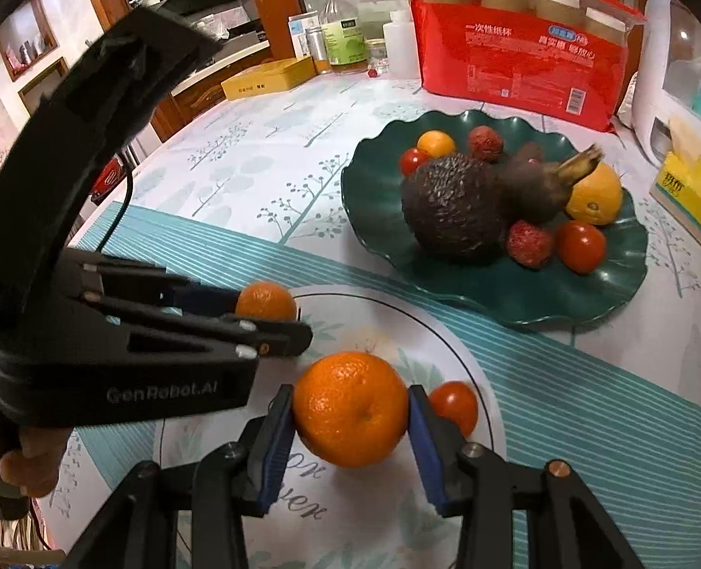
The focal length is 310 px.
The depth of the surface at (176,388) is 0.06 meters.
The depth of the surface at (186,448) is 0.14 meters.
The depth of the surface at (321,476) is 0.13 meters.
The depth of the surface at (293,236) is 0.23 meters.
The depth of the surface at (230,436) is 0.14 meters.
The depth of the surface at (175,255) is 0.25 meters.
